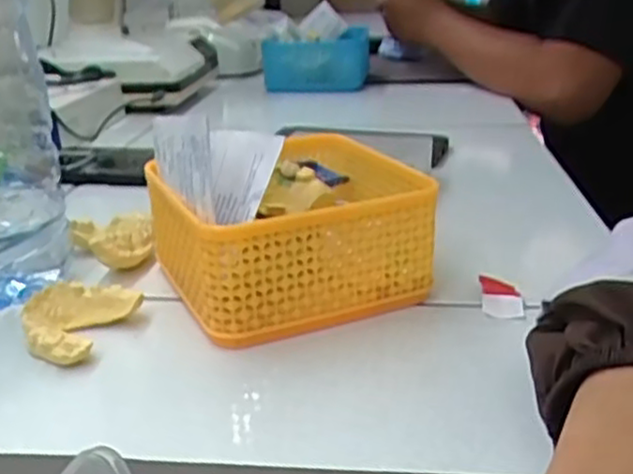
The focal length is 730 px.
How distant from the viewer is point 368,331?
1.208 ft

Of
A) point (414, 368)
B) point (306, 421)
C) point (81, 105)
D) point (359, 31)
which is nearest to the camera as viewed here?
point (306, 421)

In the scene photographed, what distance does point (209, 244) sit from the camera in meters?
0.330

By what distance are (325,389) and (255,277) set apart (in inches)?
2.41

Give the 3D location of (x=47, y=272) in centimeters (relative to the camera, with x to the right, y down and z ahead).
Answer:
(-16.5, 2.2, 43.9)

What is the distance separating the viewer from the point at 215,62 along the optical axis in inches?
41.28

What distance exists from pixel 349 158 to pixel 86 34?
21.64 inches

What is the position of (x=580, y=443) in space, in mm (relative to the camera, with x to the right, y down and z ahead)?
(76, 59, 212)

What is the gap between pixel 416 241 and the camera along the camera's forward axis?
37.5 centimetres

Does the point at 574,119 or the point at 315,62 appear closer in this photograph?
the point at 574,119

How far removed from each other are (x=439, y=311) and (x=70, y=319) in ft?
0.627

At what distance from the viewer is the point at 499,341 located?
0.355 meters

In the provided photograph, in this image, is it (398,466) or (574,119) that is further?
(574,119)

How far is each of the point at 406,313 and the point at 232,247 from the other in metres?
0.106

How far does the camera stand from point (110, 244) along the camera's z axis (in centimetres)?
41.5

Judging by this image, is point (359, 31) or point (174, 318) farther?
point (359, 31)

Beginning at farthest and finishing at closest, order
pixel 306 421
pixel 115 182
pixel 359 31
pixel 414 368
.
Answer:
1. pixel 359 31
2. pixel 115 182
3. pixel 414 368
4. pixel 306 421

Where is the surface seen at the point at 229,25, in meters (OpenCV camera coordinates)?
(-0.115, -0.278, 0.952)

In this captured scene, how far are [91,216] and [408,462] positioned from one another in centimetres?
41.0

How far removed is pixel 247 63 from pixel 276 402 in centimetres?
78.4

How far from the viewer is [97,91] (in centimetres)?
74.2

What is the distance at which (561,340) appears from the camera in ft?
0.862

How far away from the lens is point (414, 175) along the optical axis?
0.392 metres
